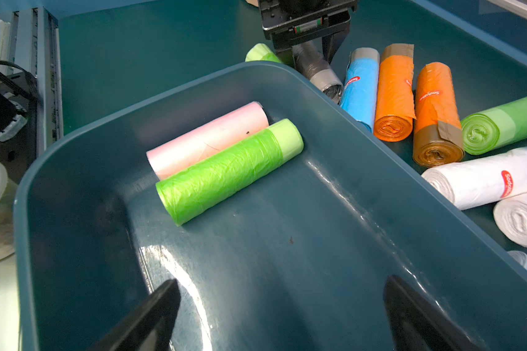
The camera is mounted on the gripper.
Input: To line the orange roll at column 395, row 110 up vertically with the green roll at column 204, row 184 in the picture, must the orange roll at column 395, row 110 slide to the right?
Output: No.
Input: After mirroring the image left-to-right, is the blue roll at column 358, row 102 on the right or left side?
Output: Left.
